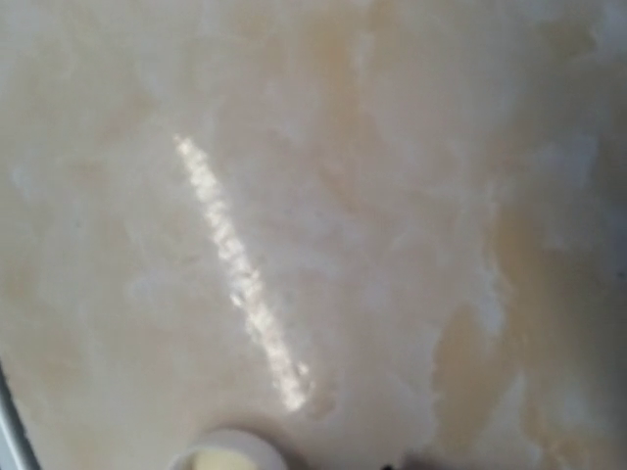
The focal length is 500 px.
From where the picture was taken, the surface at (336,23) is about 4.0 inches away.
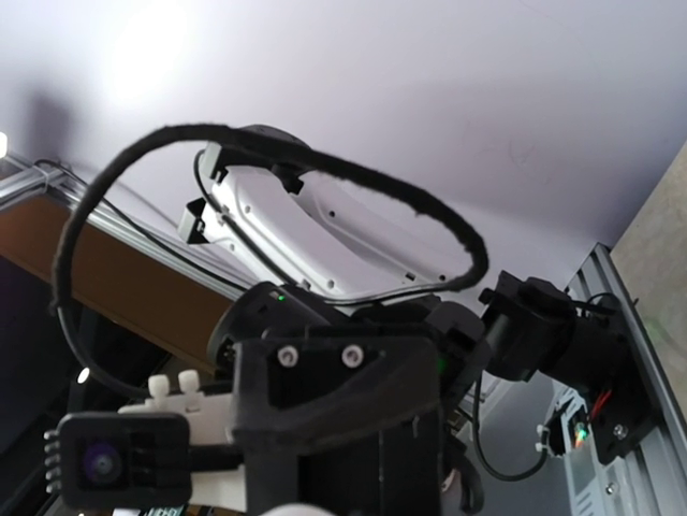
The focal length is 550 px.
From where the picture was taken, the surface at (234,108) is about 26.6 inches away.
